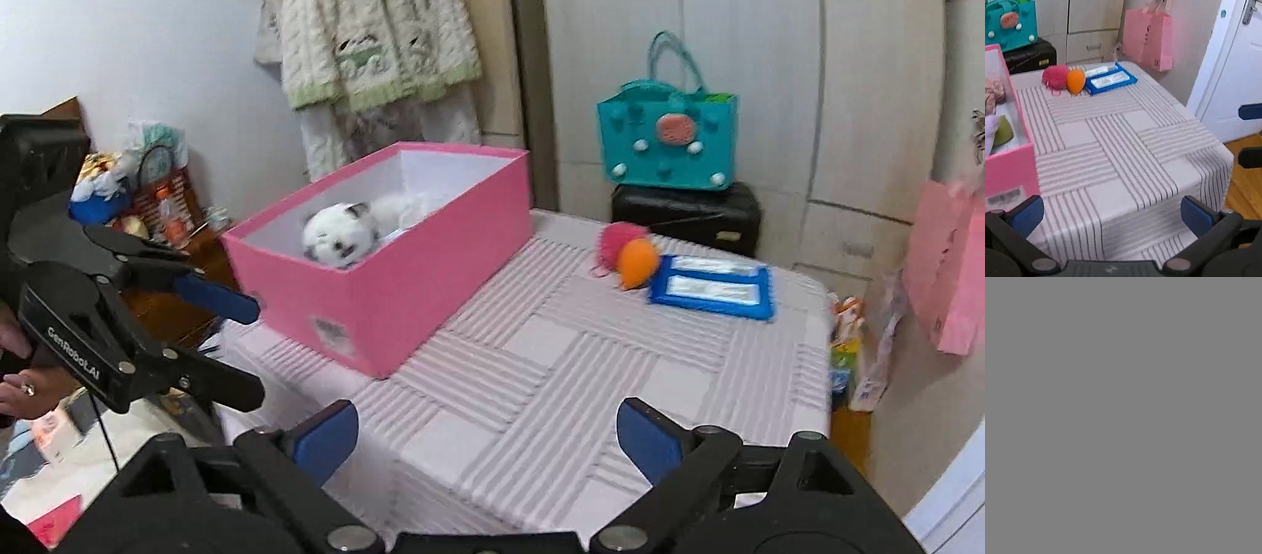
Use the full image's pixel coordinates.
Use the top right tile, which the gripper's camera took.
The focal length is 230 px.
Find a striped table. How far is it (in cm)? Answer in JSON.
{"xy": [1124, 151], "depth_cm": 37.2}
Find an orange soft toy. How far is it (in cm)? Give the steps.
Location: (1075, 81)
Endpoints: (1076, 68), (1076, 95)
Size in pixels = 95 - 68 = 27 px
Physical size ~ 5.5 cm
Distance from the camera = focal length * physical size / size in pixels = 230 * 5.5 / 27 = 46.9 cm
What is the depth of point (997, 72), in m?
0.399
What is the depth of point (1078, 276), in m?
0.054
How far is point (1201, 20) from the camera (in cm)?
79.3
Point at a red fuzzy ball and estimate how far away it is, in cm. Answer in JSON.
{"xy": [1055, 76], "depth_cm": 45.7}
